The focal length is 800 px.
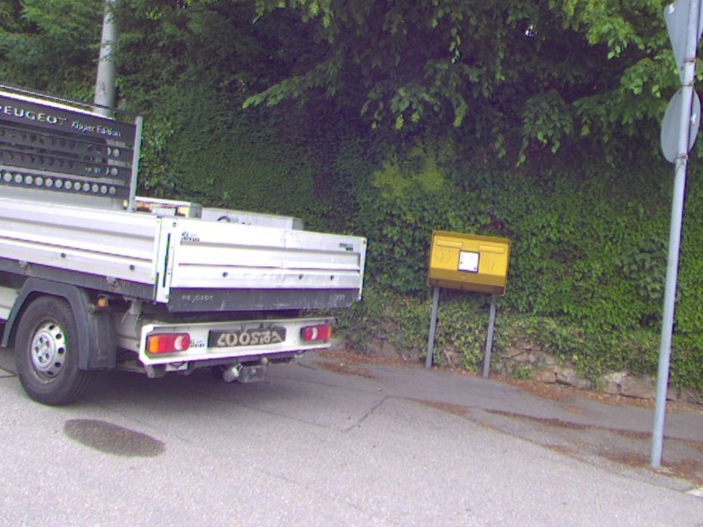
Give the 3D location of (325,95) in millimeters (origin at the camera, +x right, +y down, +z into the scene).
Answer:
(-272, -1750, 8633)

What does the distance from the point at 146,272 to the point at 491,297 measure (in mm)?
4880

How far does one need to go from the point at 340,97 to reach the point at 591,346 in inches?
151

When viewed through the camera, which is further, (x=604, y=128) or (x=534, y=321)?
(x=534, y=321)

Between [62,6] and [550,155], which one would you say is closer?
[550,155]

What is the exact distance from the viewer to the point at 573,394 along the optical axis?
8874 millimetres

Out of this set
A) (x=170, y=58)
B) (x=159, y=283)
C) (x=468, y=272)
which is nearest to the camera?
(x=159, y=283)

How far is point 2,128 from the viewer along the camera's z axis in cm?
779

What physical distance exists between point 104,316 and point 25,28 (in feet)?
23.3

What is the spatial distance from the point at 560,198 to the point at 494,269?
1125mm

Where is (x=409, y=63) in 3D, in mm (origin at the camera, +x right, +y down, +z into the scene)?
(636, -2080, 8583)

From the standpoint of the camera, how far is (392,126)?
29.5 feet

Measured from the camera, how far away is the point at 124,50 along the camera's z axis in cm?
1008

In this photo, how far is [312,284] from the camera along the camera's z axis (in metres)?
5.93

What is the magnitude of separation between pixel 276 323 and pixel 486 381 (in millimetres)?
3178

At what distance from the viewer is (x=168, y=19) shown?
9.43 meters

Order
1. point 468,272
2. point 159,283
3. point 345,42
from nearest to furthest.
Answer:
point 159,283 < point 345,42 < point 468,272

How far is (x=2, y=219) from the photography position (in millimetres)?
5864

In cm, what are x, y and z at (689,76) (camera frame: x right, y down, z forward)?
(267, -142, 617)

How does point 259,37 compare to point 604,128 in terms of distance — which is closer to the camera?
point 604,128

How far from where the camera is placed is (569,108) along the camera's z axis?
8.05 metres

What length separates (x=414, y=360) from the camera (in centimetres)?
921

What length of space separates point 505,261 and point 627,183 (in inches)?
65.4
